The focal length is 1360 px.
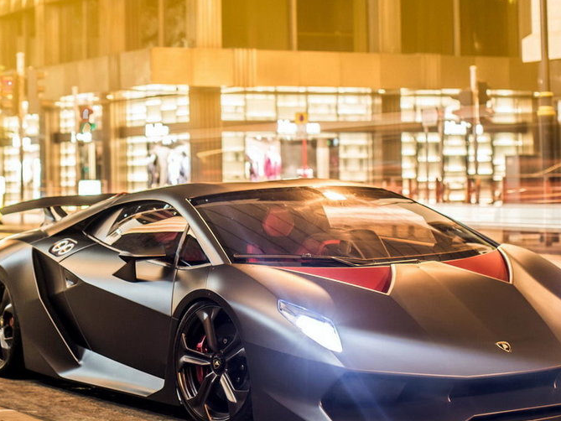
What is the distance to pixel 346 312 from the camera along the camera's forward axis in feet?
19.7

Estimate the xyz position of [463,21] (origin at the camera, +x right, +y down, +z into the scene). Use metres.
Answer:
(6.98, -7.22, 51.94)

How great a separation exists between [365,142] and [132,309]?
44.0m

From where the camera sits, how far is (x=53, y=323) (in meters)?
7.84

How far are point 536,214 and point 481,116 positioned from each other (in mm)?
11218

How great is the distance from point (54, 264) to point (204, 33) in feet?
131

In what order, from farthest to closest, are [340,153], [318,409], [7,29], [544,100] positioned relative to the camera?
[7,29] > [340,153] > [544,100] > [318,409]

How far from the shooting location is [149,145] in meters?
51.0

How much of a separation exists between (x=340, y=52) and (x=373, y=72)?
4.68 ft

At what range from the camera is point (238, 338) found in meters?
6.24

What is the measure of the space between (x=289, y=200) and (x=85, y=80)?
45560 millimetres

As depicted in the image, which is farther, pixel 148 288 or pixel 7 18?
pixel 7 18

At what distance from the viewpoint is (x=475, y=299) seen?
6.29 metres

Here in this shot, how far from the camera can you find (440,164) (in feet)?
160

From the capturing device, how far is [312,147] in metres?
50.8

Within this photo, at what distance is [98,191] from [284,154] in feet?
39.6

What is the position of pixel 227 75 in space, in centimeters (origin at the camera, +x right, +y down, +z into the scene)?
(-184, -473, 4768)

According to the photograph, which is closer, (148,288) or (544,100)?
(148,288)

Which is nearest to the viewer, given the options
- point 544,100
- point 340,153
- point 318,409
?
point 318,409

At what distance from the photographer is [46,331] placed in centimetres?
792

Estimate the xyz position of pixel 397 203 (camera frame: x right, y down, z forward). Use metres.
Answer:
(0.66, -0.04, 7.67)

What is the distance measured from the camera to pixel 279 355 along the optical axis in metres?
5.97

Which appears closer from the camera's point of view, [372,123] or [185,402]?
[185,402]
